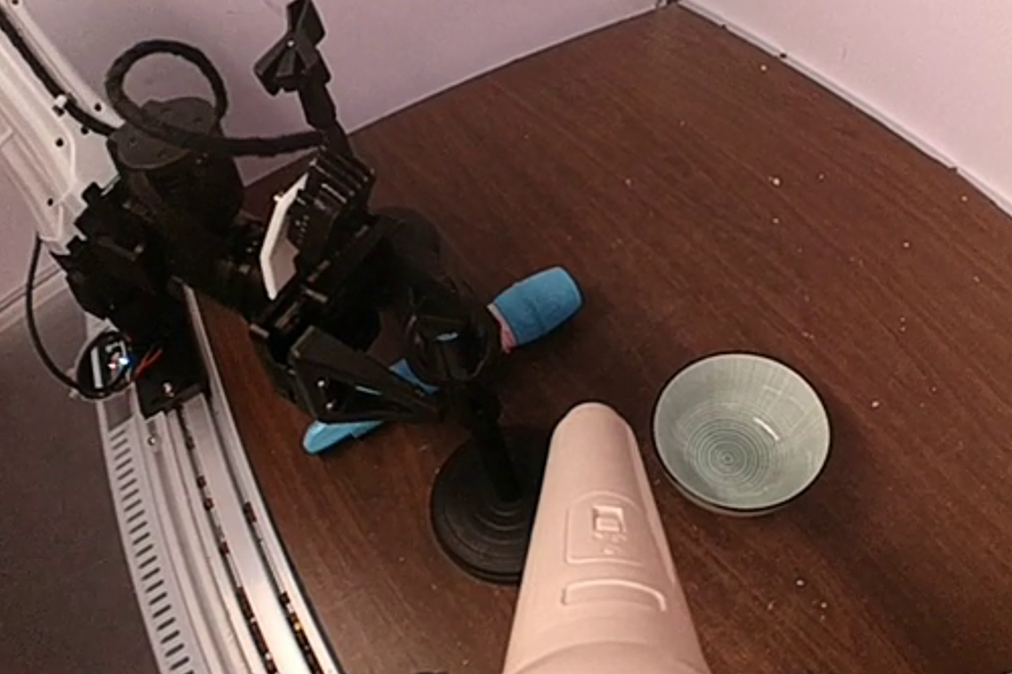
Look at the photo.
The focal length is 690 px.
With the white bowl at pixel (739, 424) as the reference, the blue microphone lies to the left in the picture.
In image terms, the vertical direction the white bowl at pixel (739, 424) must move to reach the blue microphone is up.
